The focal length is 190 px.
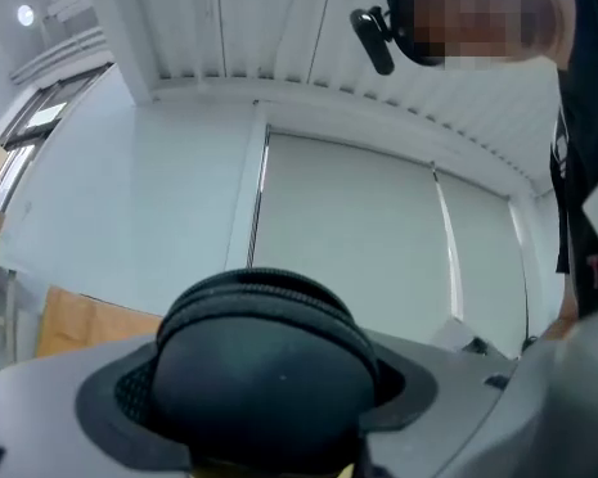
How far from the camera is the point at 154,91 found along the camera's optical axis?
115.9 centimetres

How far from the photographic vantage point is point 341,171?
5.032 ft

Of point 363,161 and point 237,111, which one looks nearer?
point 237,111

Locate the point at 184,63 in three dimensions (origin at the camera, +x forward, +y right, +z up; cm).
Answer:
(113.8, -92.0, 155.8)

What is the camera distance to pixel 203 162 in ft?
3.675

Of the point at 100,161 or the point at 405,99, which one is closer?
the point at 100,161

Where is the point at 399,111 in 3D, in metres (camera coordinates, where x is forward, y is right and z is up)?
(1.590, 0.989, 1.183)

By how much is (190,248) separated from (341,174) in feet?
4.046

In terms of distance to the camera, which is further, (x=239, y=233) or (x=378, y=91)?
(x=378, y=91)

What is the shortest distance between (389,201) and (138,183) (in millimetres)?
1835

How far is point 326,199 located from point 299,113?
0.818 meters

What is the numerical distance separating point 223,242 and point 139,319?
0.578 metres

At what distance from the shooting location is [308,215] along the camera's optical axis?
132.1cm

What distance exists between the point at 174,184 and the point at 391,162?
1814 millimetres

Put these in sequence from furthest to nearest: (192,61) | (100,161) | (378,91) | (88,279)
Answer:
(378,91)
(192,61)
(100,161)
(88,279)

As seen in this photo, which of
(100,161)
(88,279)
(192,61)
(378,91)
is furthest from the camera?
(378,91)

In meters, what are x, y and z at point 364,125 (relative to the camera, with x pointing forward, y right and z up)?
(1.577, 0.609, 0.994)

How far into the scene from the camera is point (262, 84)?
138.1 centimetres

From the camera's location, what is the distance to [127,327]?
0.649 metres

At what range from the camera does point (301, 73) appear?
4.556 ft

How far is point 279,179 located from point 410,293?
1.225 meters

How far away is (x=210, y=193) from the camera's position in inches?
41.59

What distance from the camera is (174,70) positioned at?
3.830 feet
